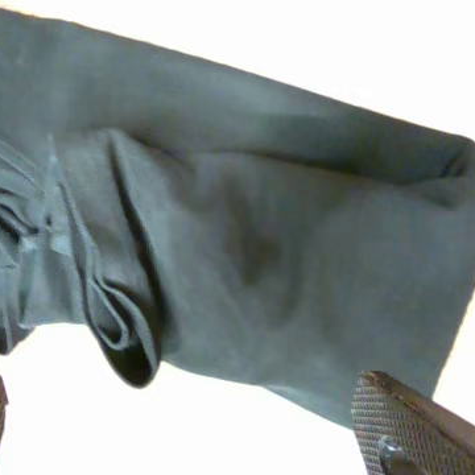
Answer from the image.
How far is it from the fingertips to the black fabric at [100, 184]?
10.3 cm.

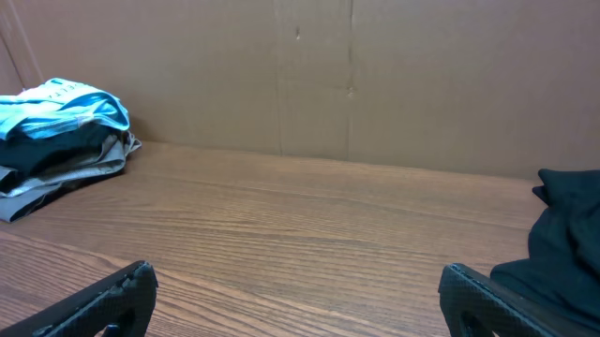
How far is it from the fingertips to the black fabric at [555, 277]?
36.5 cm.

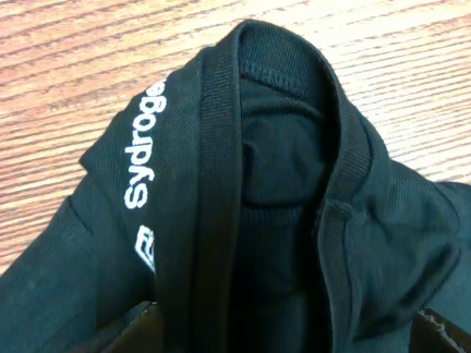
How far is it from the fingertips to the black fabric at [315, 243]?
2.9 cm.

